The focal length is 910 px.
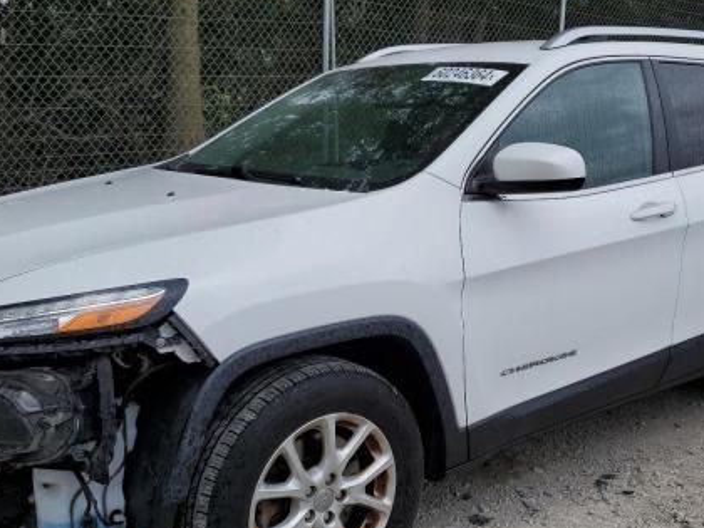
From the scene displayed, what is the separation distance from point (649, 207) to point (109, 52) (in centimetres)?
434

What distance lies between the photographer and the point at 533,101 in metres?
3.18

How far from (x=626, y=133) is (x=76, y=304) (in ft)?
7.22

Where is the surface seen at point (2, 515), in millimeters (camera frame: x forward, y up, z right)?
(2466, -688, -955)

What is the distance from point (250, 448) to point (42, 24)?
4.76 m

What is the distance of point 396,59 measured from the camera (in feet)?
12.8

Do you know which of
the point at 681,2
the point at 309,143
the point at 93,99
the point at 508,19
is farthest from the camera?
the point at 681,2

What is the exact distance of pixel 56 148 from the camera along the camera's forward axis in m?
6.35

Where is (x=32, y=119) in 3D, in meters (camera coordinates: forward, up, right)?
(6.23, 0.97, -2.16)

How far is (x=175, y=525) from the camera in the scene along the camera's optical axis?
240 centimetres

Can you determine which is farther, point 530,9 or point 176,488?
point 530,9

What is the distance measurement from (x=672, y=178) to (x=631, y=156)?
0.78 feet

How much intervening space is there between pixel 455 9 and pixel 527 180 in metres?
6.12

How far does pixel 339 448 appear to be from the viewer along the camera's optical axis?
2597 millimetres

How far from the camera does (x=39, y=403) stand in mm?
2200

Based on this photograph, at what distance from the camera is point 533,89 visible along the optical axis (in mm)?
3174

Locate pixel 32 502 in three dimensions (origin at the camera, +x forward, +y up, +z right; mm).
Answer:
(2484, -656, -879)

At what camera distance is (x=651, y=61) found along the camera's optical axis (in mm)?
3673

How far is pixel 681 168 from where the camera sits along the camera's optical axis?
3637mm

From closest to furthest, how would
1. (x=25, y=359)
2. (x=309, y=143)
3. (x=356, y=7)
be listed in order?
(x=25, y=359) < (x=309, y=143) < (x=356, y=7)

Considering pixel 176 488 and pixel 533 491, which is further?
pixel 533 491

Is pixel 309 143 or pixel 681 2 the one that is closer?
pixel 309 143

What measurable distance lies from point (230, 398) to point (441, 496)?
1361 millimetres
